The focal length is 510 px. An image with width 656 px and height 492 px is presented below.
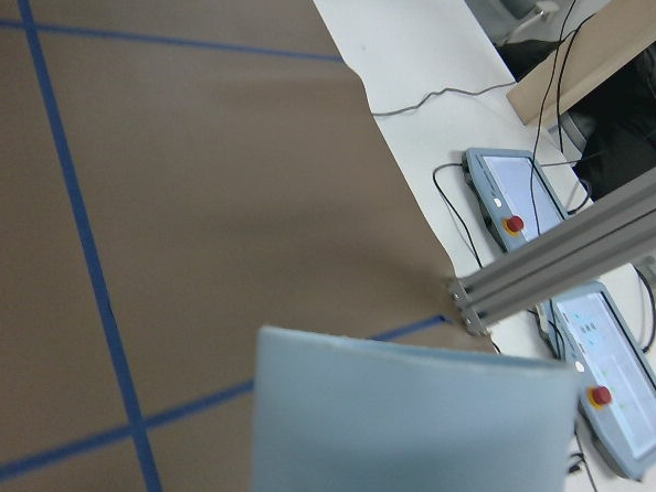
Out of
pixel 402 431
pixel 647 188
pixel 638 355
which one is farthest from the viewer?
pixel 638 355

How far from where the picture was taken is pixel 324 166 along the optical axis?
1.888 feet

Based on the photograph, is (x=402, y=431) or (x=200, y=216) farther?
(x=200, y=216)

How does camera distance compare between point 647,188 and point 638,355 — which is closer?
point 647,188

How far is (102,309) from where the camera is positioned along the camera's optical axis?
0.390 m

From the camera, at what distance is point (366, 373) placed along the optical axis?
0.356 ft

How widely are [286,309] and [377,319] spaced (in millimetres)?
107

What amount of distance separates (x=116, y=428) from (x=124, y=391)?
0.026m

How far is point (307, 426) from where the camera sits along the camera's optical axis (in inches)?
4.56

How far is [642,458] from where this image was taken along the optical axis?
0.722 metres

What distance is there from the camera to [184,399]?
15.72 inches

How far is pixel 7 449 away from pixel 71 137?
0.794 feet

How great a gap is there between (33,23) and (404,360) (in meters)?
0.488

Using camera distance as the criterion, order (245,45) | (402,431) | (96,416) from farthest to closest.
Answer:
(245,45)
(96,416)
(402,431)

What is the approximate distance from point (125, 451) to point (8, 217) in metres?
0.190

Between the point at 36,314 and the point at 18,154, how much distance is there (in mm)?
129

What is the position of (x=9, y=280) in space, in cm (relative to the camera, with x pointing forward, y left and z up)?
(36.3, 22.5, -2.5)

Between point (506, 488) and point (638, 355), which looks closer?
point (506, 488)

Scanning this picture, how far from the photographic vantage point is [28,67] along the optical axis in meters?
0.429

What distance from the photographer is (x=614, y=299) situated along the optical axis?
879 millimetres

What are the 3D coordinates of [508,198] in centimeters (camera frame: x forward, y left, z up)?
(82.3, -29.3, 7.8)

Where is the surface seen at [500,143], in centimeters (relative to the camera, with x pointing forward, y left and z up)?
(90.6, -30.9, 18.3)

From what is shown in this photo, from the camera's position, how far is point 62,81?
0.441 meters
